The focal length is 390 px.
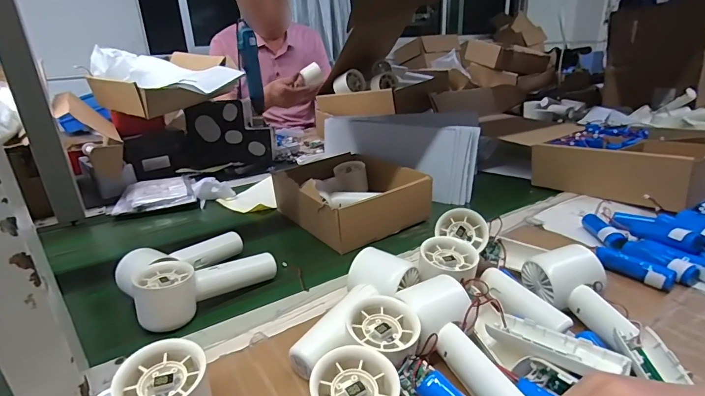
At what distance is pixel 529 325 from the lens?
0.325m

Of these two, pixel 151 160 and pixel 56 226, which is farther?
pixel 151 160

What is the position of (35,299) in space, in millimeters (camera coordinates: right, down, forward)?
(-223, 72, 273)

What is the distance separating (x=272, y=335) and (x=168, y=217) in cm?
43.2

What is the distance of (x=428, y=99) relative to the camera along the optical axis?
0.870 m

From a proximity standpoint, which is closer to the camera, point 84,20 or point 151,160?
point 151,160

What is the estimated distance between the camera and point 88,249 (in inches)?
26.98

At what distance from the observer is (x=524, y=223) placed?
0.567 metres

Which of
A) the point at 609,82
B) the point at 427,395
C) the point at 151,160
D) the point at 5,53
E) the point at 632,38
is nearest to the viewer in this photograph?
the point at 427,395

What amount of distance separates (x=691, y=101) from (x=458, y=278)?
36.22 inches

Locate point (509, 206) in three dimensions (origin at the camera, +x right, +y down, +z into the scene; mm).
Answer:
(285, 15, 708)

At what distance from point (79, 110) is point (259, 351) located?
62.1cm

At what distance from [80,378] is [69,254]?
452mm

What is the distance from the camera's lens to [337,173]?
695mm

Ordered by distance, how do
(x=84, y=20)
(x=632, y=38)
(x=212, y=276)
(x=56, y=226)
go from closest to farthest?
(x=212, y=276)
(x=56, y=226)
(x=632, y=38)
(x=84, y=20)

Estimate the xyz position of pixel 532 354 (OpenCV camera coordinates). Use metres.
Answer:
(0.138, 0.120, 0.298)

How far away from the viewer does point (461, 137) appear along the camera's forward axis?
2.118 feet

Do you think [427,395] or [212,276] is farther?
[212,276]

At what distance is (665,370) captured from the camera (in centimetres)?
27.9

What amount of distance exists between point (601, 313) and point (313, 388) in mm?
255

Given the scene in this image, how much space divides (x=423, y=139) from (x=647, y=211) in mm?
348

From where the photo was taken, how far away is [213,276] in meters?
0.427

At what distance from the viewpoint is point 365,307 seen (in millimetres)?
319
